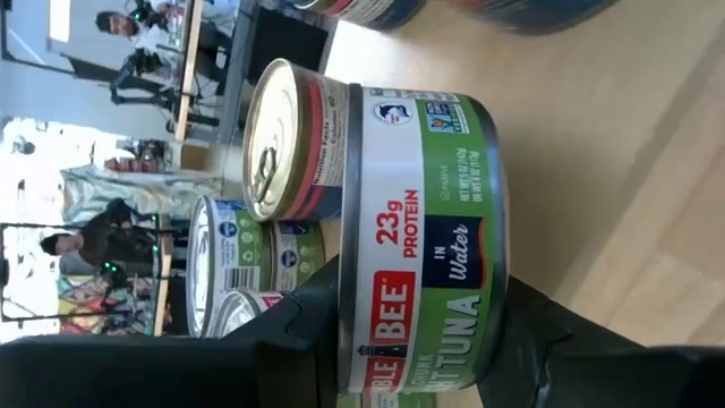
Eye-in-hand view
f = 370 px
Q: Where along the depth axis is the tuna tin at (x=419, y=227), counting from the camera? Give it in m.
A: 0.07 meters.
Q: Depth check: is point (x=153, y=118) in front of point (x=680, y=223) from the camera's point of view? (yes/no)
A: No.
Q: How far is point (x=680, y=223) located from the tuna tin at (x=419, y=227)? Give it in m.
A: 0.06 meters.
Q: Does point (x=418, y=71) or point (x=100, y=146) sit farther from the camera?
A: Point (x=100, y=146).
Q: What's the spatial distance between point (x=100, y=146) and point (x=194, y=103)? Give it in m.
A: 1.40 meters.
Q: For my depth test, please say which of point (x=429, y=110) and point (x=194, y=103) is the farther object.
A: Point (x=194, y=103).
